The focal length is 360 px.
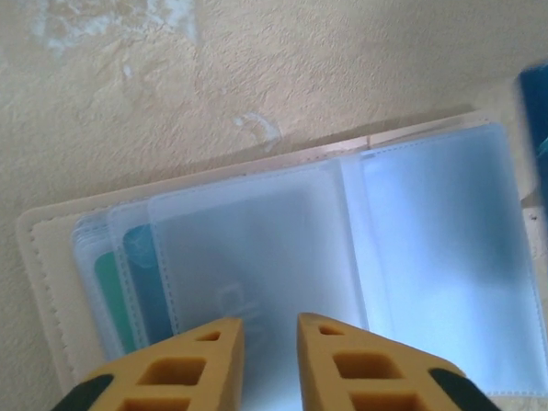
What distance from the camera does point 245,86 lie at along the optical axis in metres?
0.107

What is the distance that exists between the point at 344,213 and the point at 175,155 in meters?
0.052

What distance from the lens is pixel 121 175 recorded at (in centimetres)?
9.5

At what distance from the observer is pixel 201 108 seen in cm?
10.3

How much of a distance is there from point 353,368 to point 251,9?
101 millimetres

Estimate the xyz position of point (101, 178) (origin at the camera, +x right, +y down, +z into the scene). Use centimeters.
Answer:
(-4.6, -0.7, 9.4)

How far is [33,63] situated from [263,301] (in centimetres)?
8.5

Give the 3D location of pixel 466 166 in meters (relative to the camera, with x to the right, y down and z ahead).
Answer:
(0.064, -0.013, 0.120)

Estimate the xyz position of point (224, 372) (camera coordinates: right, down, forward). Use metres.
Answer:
(-0.009, 0.030, 0.065)

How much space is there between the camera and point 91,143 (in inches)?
3.64

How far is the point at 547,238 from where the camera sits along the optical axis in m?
0.156

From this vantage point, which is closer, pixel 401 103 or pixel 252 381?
pixel 252 381

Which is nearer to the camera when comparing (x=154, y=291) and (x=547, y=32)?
(x=154, y=291)

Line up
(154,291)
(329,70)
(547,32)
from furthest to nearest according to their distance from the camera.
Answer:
(547,32), (329,70), (154,291)

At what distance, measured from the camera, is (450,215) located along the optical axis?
120mm

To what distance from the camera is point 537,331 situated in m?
0.126

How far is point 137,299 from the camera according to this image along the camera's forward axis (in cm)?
8.8

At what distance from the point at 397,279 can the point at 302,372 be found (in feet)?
0.163

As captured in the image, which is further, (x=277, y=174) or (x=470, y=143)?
(x=470, y=143)

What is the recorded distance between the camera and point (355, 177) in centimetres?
11.1

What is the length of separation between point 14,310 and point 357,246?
9.4cm

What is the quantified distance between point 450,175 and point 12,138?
127mm

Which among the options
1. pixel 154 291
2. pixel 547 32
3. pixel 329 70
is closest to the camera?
pixel 154 291
